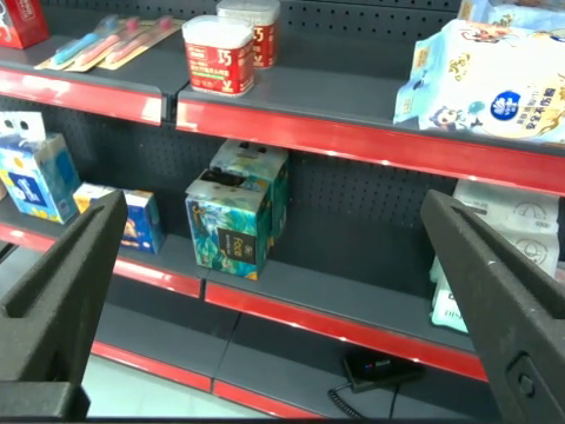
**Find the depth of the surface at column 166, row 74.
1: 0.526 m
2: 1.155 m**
1

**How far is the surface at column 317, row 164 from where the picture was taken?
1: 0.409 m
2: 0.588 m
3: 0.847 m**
3

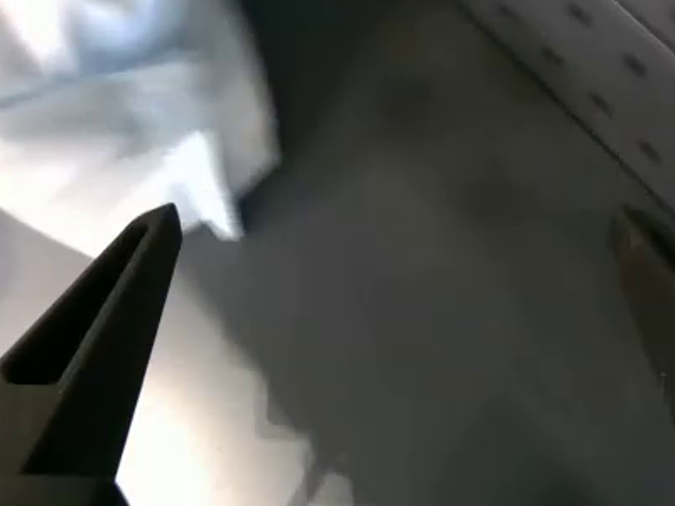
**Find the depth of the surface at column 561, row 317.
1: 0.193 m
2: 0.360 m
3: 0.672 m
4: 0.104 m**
1

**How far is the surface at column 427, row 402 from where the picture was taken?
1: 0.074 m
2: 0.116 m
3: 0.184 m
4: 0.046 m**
3

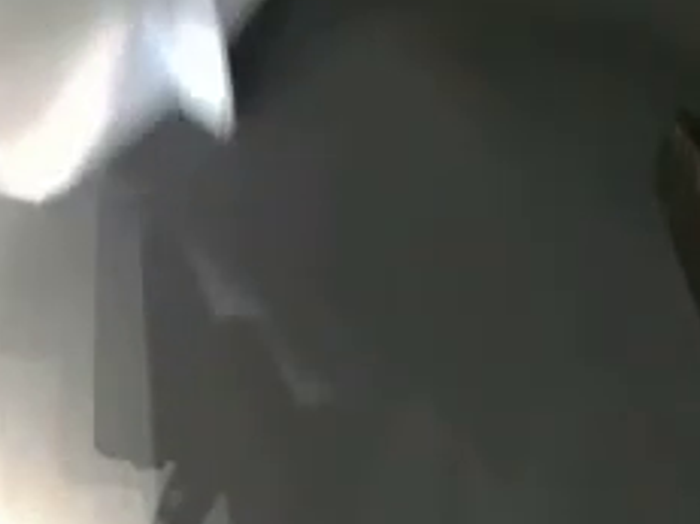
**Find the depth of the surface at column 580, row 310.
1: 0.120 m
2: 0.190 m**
2

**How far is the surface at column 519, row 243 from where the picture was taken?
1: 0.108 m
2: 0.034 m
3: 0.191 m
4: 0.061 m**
3

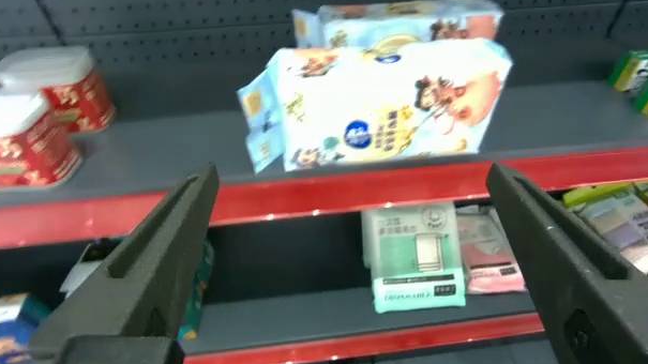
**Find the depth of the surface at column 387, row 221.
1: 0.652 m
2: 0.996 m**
1

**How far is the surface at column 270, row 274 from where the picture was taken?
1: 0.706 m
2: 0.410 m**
1

